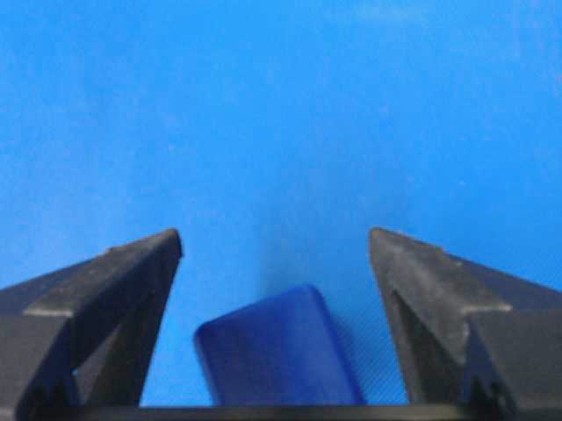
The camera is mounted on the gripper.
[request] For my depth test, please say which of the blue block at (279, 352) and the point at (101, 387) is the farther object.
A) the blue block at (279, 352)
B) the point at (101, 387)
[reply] A
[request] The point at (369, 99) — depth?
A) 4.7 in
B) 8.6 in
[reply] B
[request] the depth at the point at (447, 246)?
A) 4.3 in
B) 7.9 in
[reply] B
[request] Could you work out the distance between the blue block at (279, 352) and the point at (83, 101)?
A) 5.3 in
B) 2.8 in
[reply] A
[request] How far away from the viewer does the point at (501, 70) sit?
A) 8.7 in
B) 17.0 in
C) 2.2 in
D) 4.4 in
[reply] A
